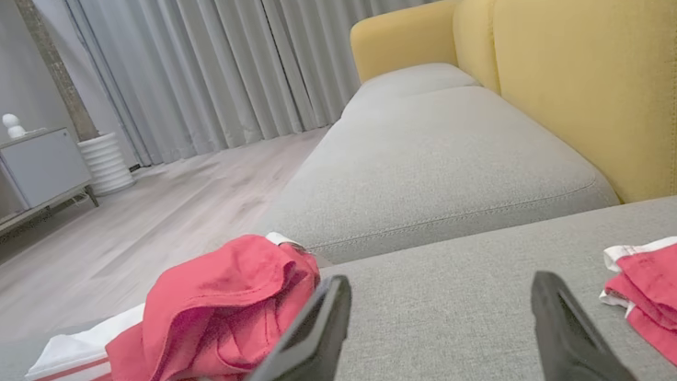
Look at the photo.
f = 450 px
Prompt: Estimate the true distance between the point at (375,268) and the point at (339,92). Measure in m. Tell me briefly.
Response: I get 3.36 m.

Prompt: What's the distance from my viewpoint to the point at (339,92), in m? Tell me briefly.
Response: 3.68 m.

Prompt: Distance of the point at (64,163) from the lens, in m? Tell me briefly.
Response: Its depth is about 2.87 m.

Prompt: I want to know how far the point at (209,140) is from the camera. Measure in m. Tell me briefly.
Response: The depth is 3.93 m.

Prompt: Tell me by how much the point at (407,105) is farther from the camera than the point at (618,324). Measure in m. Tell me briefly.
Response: About 1.12 m further away.

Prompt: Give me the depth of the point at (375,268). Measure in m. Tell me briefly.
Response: Maybe 0.42 m.

